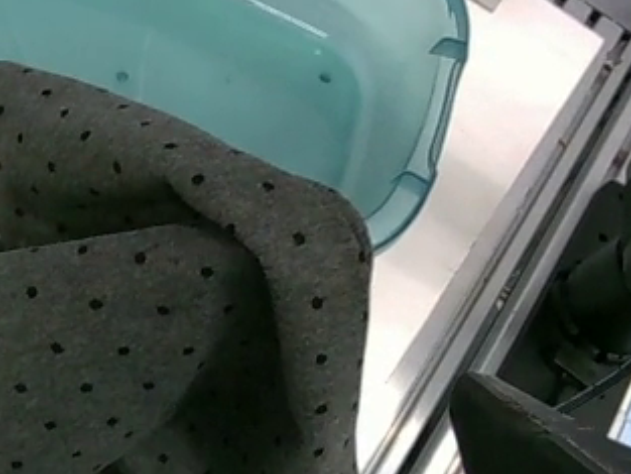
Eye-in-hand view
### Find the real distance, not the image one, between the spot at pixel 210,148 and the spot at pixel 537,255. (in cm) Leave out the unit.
31.0

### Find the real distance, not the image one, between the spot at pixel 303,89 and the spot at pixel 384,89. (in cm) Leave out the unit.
5.2

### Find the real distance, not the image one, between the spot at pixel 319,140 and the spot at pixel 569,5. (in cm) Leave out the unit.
29.0

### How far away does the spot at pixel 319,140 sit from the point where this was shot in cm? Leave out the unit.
51.0

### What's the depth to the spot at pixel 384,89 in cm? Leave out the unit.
51.9

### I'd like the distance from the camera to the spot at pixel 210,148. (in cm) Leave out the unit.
26.8

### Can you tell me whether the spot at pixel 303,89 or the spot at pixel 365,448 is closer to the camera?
spot at pixel 365,448

